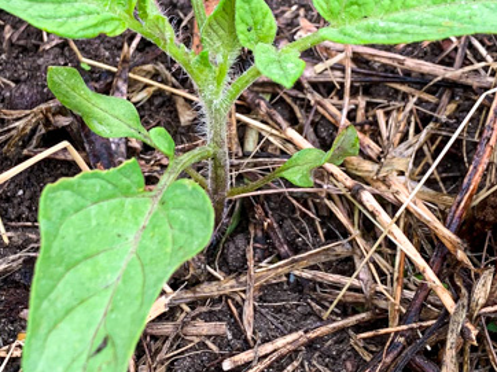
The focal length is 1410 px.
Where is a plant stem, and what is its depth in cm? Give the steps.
Pixel: (218, 151)
Endpoints: (217, 98), (220, 228)
Size in pixels = √((220 − 217)² + (228 − 98)²) = 130 px
Real size ≈ 2.5 cm
Distance = focal length × real size ÷ size in pixels = 1410 × 2.5 ÷ 130 = 27.1 cm
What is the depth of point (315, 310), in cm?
28.1
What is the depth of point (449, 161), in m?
0.299
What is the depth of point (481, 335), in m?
0.275
